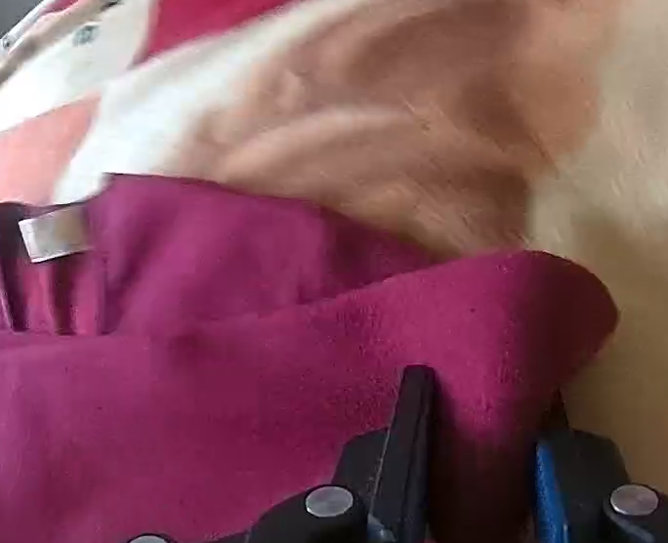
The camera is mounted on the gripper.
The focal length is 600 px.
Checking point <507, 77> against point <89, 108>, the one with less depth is point <507, 77>.
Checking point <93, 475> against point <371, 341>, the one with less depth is point <371, 341>.
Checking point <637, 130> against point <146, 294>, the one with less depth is point <637, 130>.
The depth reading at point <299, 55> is 220 millimeters.
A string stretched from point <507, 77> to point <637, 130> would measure 42 millimeters.
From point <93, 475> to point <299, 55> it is 165 millimeters.
